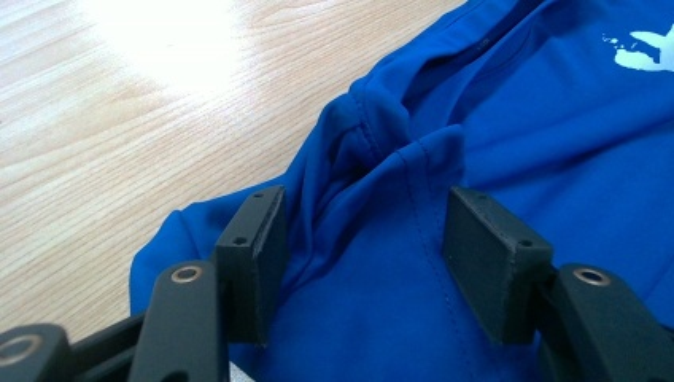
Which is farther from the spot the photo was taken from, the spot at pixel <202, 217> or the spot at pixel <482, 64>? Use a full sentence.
Looking at the spot at pixel <202, 217> and the spot at pixel <482, 64>, the one further back is the spot at pixel <482, 64>.
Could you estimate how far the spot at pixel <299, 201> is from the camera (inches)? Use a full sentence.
The image puts the spot at pixel <299, 201> at a depth of 4.2 inches.
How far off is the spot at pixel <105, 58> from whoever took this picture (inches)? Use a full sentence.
Measured from the camera, the spot at pixel <105, 58> is 6.8 inches away.
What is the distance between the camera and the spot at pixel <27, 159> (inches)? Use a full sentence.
The scene depth at the spot at pixel <27, 159> is 5.6 inches.
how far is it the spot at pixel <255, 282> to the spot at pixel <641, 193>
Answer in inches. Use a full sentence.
The distance of the spot at pixel <255, 282> from the spot at pixel <641, 193> is about 4.5 inches.
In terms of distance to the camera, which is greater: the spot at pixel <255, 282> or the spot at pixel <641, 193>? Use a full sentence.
Measured from the camera, the farther of the spot at pixel <255, 282> and the spot at pixel <641, 193> is the spot at pixel <641, 193>.
